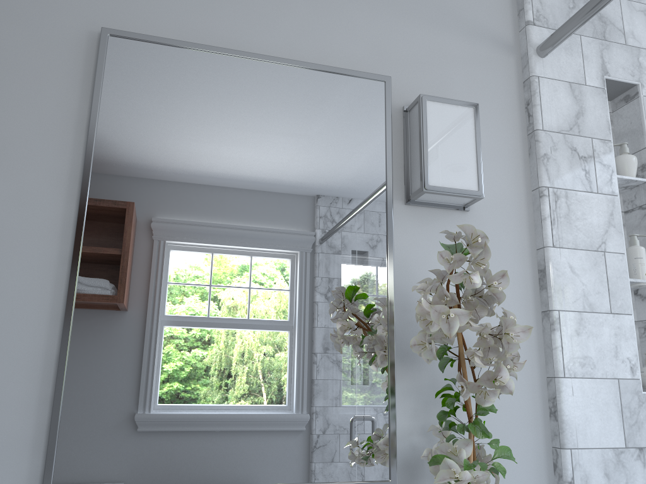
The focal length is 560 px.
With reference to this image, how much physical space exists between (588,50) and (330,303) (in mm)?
4981

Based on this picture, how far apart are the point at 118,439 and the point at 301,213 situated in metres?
0.60

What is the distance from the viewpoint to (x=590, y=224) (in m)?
4.62

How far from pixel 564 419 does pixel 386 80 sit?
0.93 metres

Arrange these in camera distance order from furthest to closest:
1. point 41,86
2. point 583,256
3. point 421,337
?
1. point 583,256
2. point 41,86
3. point 421,337

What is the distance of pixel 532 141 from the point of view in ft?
4.96

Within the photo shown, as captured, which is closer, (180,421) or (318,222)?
(180,421)

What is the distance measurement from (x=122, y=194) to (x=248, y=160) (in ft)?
0.93

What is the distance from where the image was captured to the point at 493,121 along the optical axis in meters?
1.52

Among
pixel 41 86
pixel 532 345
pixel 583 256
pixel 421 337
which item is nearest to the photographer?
pixel 421 337

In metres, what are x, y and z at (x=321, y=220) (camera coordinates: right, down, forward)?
(0.00, -0.05, 1.28)

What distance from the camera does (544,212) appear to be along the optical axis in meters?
1.45

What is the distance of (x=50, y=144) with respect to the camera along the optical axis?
1185 mm

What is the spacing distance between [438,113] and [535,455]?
85 centimetres

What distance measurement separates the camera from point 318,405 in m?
1.18

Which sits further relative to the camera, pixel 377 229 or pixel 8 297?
pixel 377 229

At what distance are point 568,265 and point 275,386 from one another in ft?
13.2

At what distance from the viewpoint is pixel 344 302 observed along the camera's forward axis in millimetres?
1254

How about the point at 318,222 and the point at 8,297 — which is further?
the point at 318,222

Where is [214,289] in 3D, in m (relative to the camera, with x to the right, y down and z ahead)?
(-0.23, 0.10, 1.18)

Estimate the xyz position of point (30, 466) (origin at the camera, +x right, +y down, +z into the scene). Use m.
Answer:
(-0.54, 0.42, 1.04)

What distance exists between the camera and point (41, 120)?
1190mm

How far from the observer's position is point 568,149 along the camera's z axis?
5002mm
